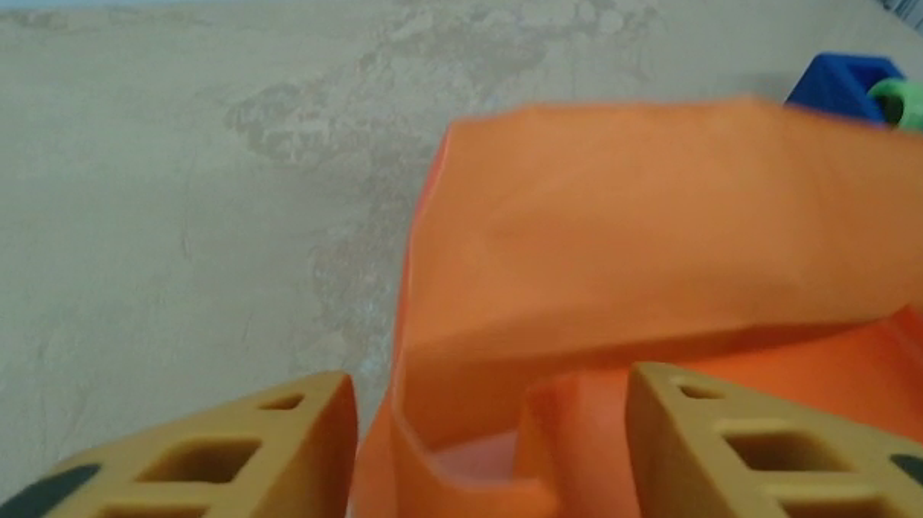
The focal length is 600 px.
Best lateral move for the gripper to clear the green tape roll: left.
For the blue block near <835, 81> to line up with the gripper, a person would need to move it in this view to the left.
